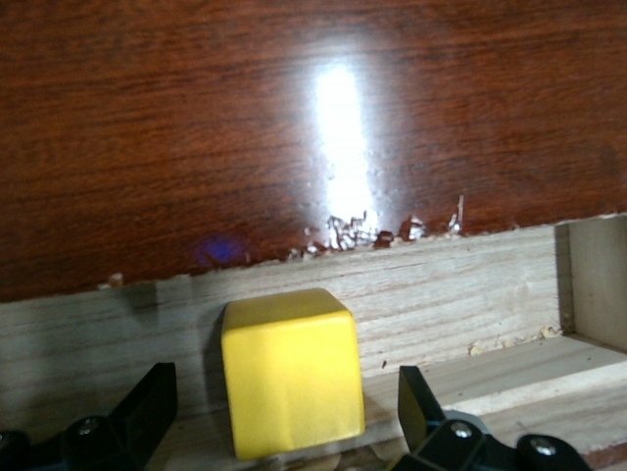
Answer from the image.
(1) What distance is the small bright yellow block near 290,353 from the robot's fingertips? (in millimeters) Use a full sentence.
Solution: From the end effector fingertips to the small bright yellow block near 290,353 it is 28 mm.
